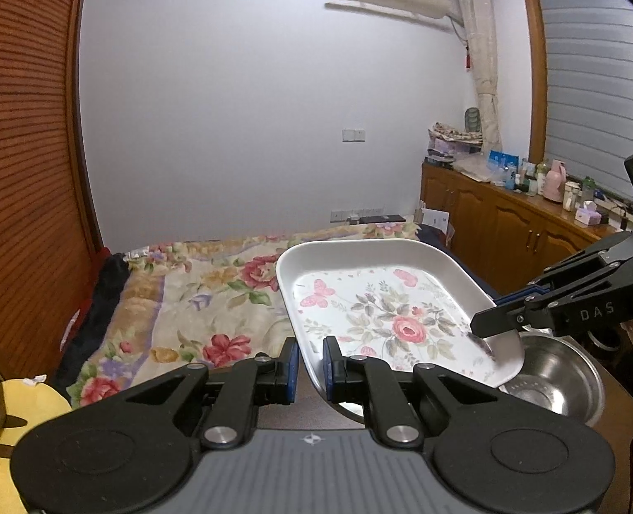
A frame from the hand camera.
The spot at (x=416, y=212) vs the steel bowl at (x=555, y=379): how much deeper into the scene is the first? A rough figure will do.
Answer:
From the camera, the spot at (x=416, y=212) is more distant than the steel bowl at (x=555, y=379) by 1.92 meters.
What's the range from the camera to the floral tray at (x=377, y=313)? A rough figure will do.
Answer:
The range from the camera to the floral tray at (x=377, y=313) is 0.20 meters.
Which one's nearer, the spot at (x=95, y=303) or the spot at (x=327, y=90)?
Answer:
From the camera's viewpoint, the closer of the spot at (x=95, y=303) and the spot at (x=327, y=90) is the spot at (x=95, y=303).
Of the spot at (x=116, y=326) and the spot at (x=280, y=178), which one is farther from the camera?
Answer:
Checking the spot at (x=280, y=178) against the spot at (x=116, y=326), the farther from the camera turns out to be the spot at (x=280, y=178).
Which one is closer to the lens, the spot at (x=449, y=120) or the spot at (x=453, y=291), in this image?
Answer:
Looking at the spot at (x=449, y=120) and the spot at (x=453, y=291), what sits nearer the lens is the spot at (x=453, y=291).
